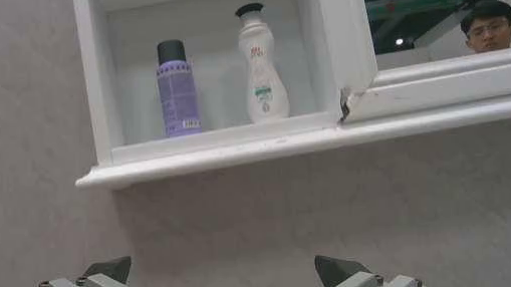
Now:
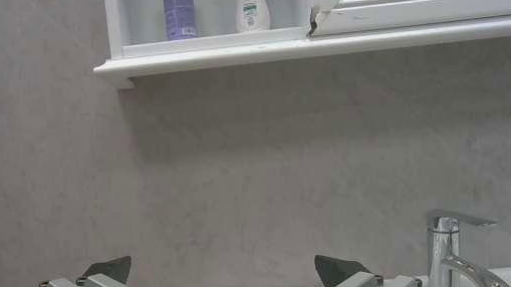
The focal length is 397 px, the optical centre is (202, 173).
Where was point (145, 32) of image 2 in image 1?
[139, 125]
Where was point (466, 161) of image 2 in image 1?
out of view
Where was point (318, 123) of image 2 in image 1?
[354, 217]
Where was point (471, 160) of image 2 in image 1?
out of view
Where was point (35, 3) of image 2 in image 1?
[14, 96]
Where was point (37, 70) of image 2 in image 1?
[17, 172]
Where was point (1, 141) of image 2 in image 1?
out of view
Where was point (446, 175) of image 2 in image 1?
out of view
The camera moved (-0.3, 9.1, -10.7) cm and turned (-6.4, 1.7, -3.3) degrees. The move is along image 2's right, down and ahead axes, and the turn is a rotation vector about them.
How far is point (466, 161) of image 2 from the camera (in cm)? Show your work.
Match in image 1: out of view, so can't triangulate
Depth by eye ≈ 65.2 cm
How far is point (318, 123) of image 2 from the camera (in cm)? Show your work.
Match in image 1: (354, 217)
Lens distortion: small
Corrected for the turn = (354, 217) rotated by (6.4, -1.7, 3.3) degrees = (338, 180)
Parallax in y = 180 − 123 = 57 px
Pixels from centre = 180 − 173 = 7 px
Depth = (focal length × move down − pixels from centre × move ahead) / parallax = (397 × 9.1 − 7 × (-10.7)) / 57 = (3612.7 − (-74.9)) / 57 = 3687.6 / 57 = 64.7 cm
